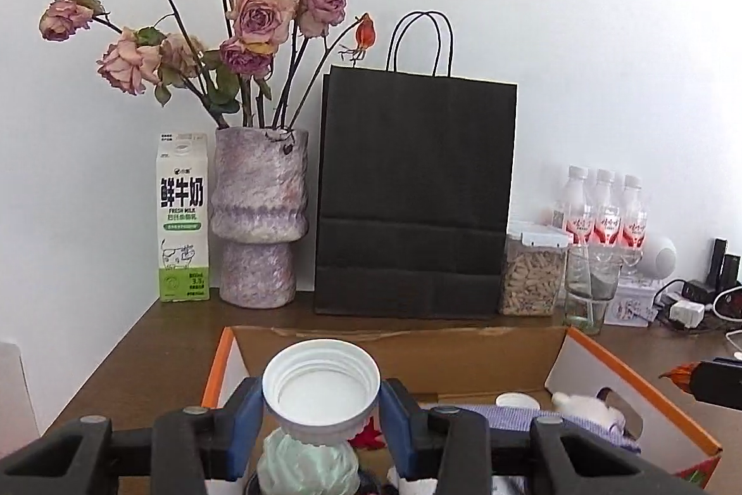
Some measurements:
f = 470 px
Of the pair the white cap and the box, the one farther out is the box.
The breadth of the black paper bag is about 25.4cm.
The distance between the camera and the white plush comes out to 30.8cm.
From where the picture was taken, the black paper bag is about 60.3cm away.
